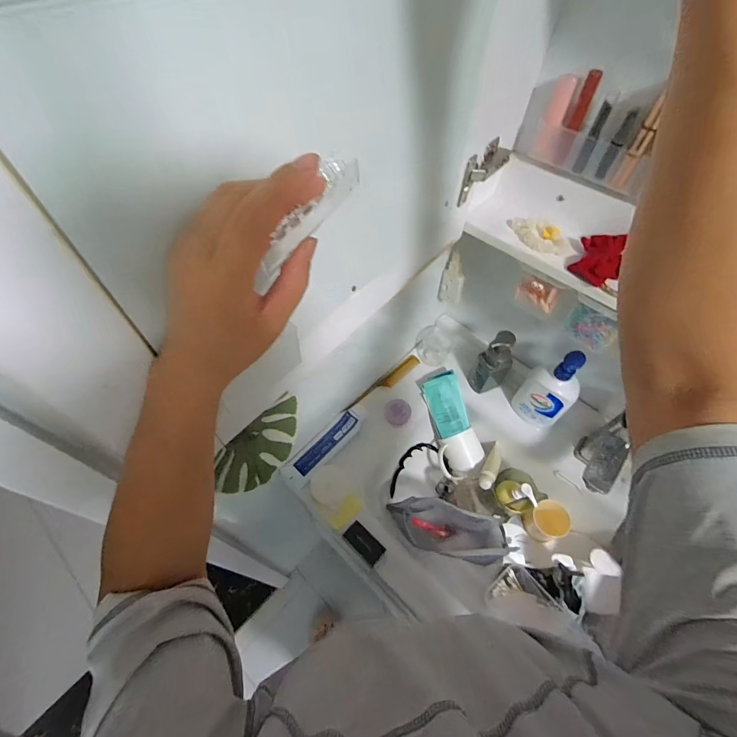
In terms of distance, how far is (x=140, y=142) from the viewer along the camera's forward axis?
0.159 m

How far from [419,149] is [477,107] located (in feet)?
0.384

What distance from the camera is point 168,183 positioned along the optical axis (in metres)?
0.173

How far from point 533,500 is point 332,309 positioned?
54.8 cm

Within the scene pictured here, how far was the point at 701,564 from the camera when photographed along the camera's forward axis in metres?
0.187

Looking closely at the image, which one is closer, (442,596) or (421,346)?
(442,596)

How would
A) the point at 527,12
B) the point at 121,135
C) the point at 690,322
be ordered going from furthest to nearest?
1. the point at 527,12
2. the point at 690,322
3. the point at 121,135

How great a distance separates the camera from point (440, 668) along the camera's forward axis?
0.252 meters

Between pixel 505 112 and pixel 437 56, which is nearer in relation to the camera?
pixel 437 56

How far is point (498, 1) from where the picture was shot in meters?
0.320

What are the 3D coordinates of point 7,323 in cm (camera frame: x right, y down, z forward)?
(-15.9, -2.0, 16.3)

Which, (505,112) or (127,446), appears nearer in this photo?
(127,446)

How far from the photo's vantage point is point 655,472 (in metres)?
0.216

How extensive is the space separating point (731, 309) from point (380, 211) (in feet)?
0.900

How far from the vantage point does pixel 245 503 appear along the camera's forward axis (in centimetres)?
135.4

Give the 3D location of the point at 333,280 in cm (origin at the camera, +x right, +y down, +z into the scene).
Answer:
(-3.6, -8.9, 37.5)

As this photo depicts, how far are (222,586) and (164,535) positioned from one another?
4.134 feet

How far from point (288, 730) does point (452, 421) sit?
0.618 metres

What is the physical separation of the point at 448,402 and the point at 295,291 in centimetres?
62.1

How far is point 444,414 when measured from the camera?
2.577ft

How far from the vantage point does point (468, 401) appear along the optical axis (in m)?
0.834

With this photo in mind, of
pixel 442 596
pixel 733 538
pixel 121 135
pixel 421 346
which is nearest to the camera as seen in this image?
pixel 121 135

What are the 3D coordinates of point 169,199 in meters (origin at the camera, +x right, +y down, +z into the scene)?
(-0.095, -0.081, 0.177)
